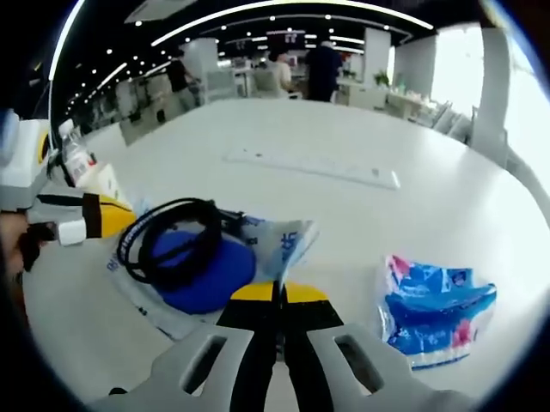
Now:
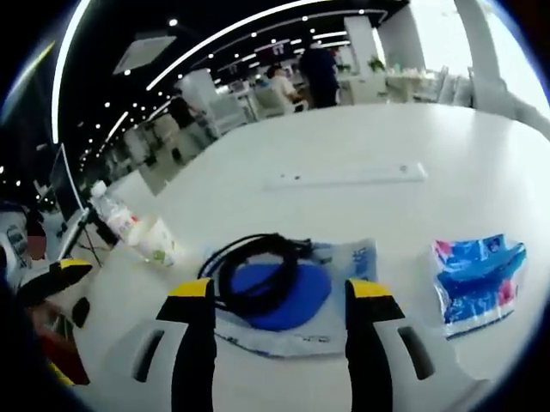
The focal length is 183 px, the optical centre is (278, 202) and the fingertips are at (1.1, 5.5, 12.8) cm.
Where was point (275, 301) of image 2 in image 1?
[190, 277]
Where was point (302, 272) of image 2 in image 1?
[225, 249]
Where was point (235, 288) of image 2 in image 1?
[155, 253]
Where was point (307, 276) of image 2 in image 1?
[229, 255]
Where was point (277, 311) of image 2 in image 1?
[189, 288]
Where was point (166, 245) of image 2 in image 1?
[109, 193]
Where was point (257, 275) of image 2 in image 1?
[173, 243]
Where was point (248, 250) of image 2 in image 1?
[178, 214]
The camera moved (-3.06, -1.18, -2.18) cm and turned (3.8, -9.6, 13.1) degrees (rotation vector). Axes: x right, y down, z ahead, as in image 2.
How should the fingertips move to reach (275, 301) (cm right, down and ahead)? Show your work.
Match in image 1: (190, 277)
Lens distortion: too large to triangulate
Estimated depth ≈ 15.2 cm
Right of the camera ≈ -0.3 cm
Down from the camera ≈ 9.3 cm
From the fingertips = (right, down, depth) − fingertips = (-0.3, 9.3, 15.2) − (1.1, 5.5, 12.8) = (-1.4, 3.8, 2.4) cm
Between the fingers? no
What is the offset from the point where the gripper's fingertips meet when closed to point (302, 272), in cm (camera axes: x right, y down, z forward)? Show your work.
Match in image 1: (225, 249)
Lens distortion: too large to triangulate
Estimated depth ≈ 17.0 cm
Right of the camera ≈ 2.4 cm
Down from the camera ≈ 7.0 cm
From the fingertips = (right, down, depth) − fingertips = (2.4, 7.0, 17.0) − (1.1, 5.5, 12.8) = (1.3, 1.5, 4.2) cm
Between the fingers? no
